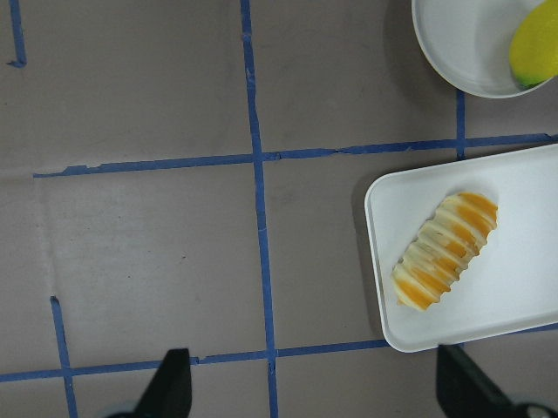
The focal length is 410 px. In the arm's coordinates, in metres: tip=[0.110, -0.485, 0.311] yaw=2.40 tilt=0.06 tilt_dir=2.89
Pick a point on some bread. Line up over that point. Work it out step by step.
Bread: at (450, 239)
Where the gripper would land: (276, 237)
Error right in the picture ≈ 0.187 m
Error up in the picture ≈ -0.001 m
Picture right, in the arm's axes = (cos(yaw), sin(yaw)) = (cos(2.40), sin(2.40)) = (-0.737, 0.675)
Picture up, in the arm's axes = (-sin(yaw), cos(yaw)) = (-0.675, -0.737)
Move = error right × picture right + error up × picture up = 0.187 × (-0.737, 0.675) + (-0.001) × (-0.675, -0.737) = (-0.137, 0.127) m
New position = tip + move = (0.110, -0.485) + (-0.137, 0.127) = (-0.027, -0.358) m
Distance to move = √((-0.137)² + 0.127²) = 0.187 m
Already lined up (within 0.02 m)? 0.187 ≥ 0.02, so no
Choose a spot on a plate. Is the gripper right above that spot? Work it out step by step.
Plate: at (506, 291)
Where the gripper would land: (276, 237)
Error right in the picture ≈ 0.281 m
Error up in the picture ≈ -0.076 m
Picture right, in the arm's axes = (cos(yaw), sin(yaw)) = (cos(2.40), sin(2.40)) = (-0.737, 0.675)
Picture up, in the arm's axes = (-sin(yaw), cos(yaw)) = (-0.675, -0.737)
Move = error right × picture right + error up × picture up = 0.281 × (-0.737, 0.675) + (-0.076) × (-0.675, -0.737) = (-0.156, 0.246) m
New position = tip + move = (0.110, -0.485) + (-0.156, 0.246) = (-0.046, -0.239) m
Distance to move = √((-0.156)² + 0.246²) = 0.291 m
Lined up (within 0.02 m)? 0.291 ≥ 0.02, so no
